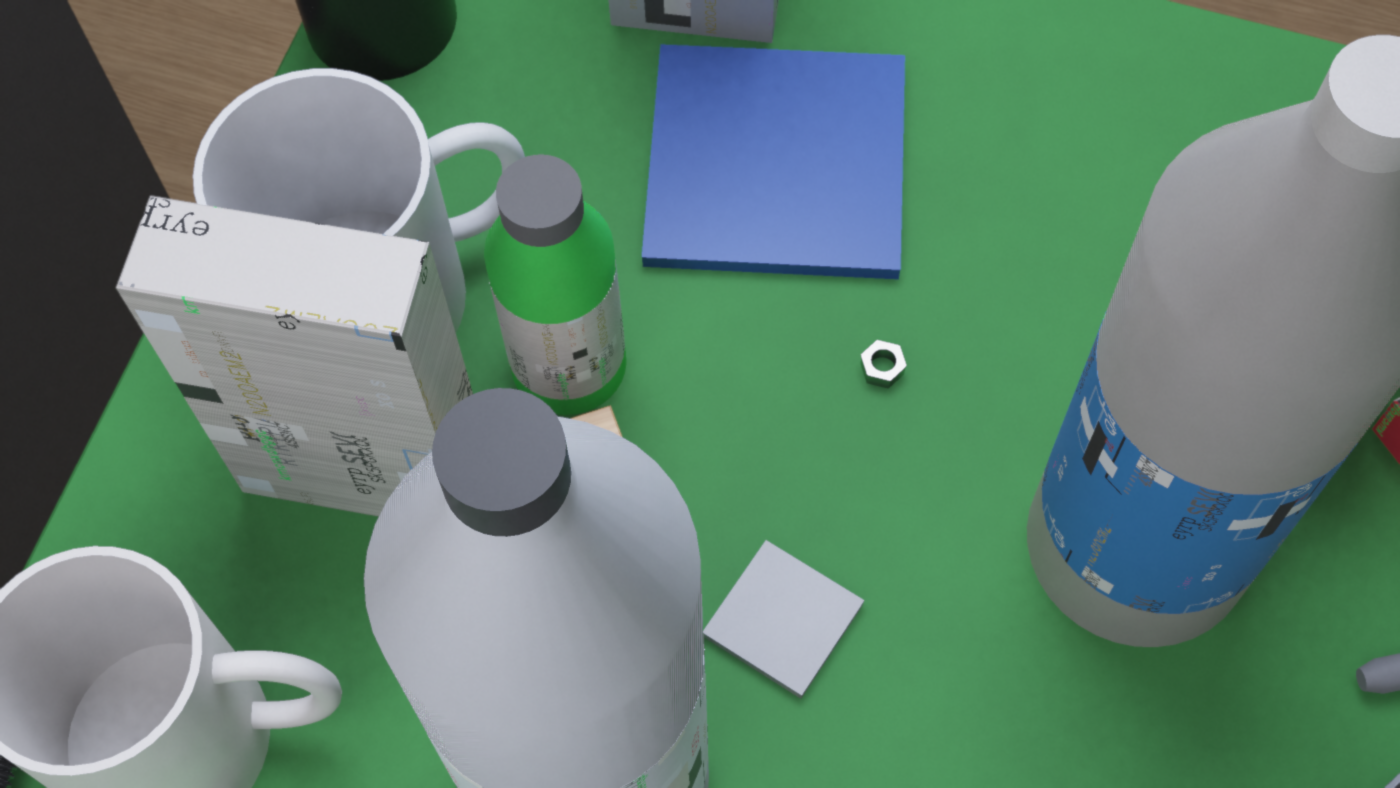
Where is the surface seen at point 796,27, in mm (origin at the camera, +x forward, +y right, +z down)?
(844, 44, -166)

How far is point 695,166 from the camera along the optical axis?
2.637 feet

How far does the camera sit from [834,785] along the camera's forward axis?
697 mm

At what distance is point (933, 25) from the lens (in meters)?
0.844

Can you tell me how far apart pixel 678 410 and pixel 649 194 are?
0.324 ft

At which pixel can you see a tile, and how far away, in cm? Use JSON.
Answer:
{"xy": [783, 619], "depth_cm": 72.0}

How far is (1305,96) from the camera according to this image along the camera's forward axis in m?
0.825

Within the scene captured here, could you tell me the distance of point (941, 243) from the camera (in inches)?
31.32

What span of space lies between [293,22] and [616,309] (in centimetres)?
108.1

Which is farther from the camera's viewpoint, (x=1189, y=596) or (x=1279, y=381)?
(x=1189, y=596)

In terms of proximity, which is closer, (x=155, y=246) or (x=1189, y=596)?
(x=155, y=246)

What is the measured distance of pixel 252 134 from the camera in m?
0.724

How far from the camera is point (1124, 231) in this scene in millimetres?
797

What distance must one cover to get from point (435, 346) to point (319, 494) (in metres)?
0.131

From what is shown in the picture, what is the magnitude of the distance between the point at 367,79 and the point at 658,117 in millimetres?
151

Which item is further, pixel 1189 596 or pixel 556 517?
pixel 1189 596

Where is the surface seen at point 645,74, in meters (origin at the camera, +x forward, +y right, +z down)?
(0.835, -0.024, -0.143)

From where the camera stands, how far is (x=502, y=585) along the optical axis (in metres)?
0.440
